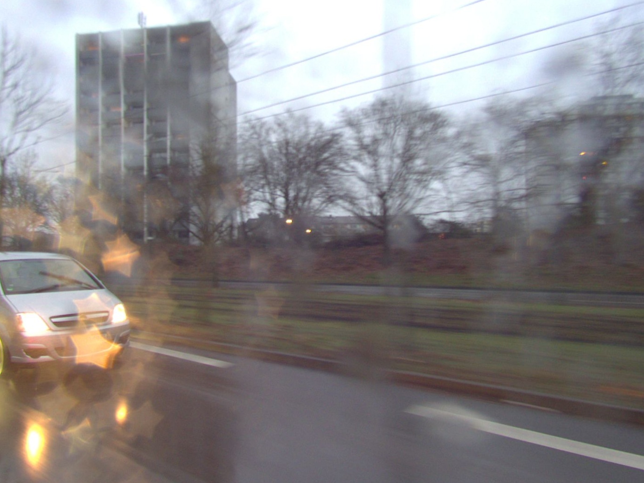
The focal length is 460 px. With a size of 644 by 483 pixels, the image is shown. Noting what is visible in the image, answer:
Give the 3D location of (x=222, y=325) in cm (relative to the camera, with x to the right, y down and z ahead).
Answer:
(-198, 162, 907)

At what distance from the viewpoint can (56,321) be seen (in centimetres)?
632

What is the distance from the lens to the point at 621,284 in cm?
2214

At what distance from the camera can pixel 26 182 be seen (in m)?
33.7

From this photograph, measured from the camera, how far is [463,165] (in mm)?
30193

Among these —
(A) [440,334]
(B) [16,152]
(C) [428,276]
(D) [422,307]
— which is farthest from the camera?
(C) [428,276]

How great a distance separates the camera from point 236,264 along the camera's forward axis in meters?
36.7

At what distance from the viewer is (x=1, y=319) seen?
6.00 meters

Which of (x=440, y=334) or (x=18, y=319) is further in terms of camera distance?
(x=440, y=334)

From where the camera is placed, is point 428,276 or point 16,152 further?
point 428,276

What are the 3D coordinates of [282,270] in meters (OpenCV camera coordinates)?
(-2.90, 2.04, 33.57)

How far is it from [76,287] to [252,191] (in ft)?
92.7

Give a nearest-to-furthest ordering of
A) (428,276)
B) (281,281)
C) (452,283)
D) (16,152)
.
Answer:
(16,152), (452,283), (428,276), (281,281)

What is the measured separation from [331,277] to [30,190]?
77.8ft

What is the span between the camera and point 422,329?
909 centimetres

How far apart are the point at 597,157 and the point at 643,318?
770 inches

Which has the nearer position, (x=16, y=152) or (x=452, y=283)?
(x=16, y=152)

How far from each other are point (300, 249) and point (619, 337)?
28.4 m

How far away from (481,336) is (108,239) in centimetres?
5272

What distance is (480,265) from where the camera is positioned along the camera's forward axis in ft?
88.5

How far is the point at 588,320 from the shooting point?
10239 mm

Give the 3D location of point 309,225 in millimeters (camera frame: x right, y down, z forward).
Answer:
(-1068, -1302, 38349)

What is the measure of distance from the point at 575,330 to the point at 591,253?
64.4ft
